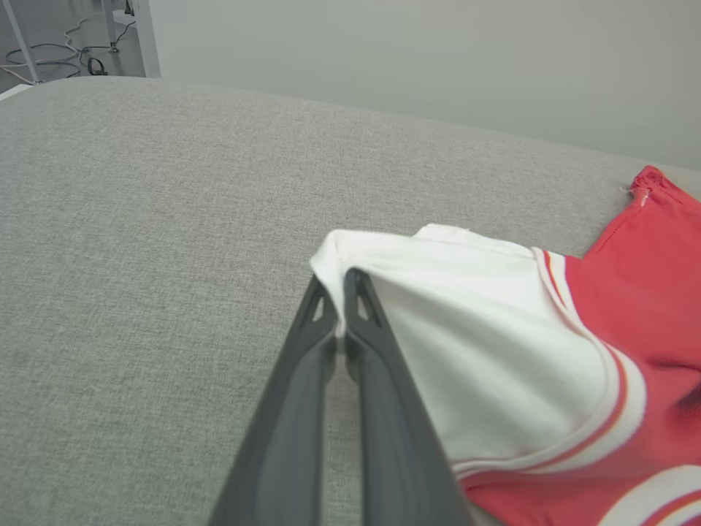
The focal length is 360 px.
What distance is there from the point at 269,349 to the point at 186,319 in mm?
45

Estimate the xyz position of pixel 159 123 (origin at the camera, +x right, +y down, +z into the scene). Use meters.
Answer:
(-0.167, -0.122, 0.294)

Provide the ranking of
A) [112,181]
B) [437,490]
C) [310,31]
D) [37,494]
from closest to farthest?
[437,490] → [37,494] → [112,181] → [310,31]

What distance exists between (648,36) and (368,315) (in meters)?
0.713

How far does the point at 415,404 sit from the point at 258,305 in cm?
13.7

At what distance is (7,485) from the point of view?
0.123 metres

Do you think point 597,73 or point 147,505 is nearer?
point 147,505

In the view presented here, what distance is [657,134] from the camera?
629 mm

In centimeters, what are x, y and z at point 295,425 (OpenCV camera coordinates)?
(-0.9, 2.8, 6.1)

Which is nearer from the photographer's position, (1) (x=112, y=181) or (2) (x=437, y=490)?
(2) (x=437, y=490)

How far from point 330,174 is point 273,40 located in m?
0.434

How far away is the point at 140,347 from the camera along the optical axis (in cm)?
16.3

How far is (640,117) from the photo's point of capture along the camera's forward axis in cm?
61.2

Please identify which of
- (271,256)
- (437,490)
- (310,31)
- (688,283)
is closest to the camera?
(437,490)

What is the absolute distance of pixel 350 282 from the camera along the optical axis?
9.1 cm

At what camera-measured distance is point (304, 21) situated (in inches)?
21.43

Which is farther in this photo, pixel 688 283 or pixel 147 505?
pixel 688 283

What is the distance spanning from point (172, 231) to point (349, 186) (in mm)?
129

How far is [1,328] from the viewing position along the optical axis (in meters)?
0.155

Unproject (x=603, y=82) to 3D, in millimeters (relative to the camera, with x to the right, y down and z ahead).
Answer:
(410, -292, 578)

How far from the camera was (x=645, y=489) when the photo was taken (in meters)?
0.157

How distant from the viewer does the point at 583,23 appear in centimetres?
52.1

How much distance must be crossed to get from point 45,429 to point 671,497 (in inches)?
10.43
